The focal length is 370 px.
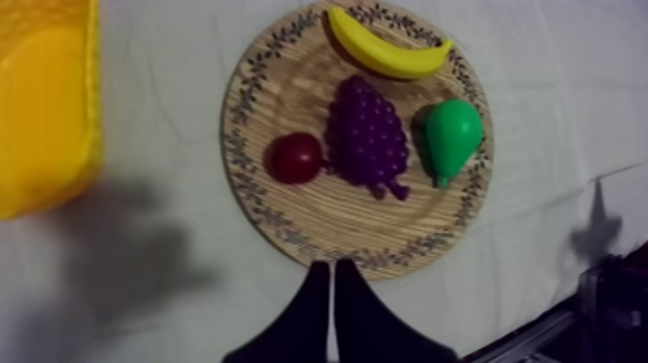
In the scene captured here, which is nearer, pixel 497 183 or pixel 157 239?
pixel 157 239

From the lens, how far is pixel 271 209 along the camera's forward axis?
370mm

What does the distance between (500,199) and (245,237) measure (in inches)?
12.89

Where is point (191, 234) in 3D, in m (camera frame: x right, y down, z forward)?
(-0.134, 0.050, 0.359)

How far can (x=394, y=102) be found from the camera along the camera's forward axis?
1.380 ft

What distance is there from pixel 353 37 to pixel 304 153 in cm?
14.0

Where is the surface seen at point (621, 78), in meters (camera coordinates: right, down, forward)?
(0.624, -0.223, 0.573)

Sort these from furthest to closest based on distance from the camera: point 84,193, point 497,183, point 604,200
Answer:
point 604,200 → point 497,183 → point 84,193

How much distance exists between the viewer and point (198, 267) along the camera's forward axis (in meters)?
0.358

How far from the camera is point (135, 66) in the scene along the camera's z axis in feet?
1.152

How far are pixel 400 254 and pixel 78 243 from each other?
1.147 feet

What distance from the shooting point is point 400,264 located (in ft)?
1.309

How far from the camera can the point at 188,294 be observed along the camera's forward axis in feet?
1.160

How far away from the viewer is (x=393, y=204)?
0.413m

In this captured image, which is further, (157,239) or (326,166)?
(326,166)

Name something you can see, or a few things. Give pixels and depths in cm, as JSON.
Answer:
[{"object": "board", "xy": [279, 105], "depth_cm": 38.5}, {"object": "small red fruit", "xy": [295, 157], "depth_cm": 34.5}]

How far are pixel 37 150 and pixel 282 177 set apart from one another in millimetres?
276

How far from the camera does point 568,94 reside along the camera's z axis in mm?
513
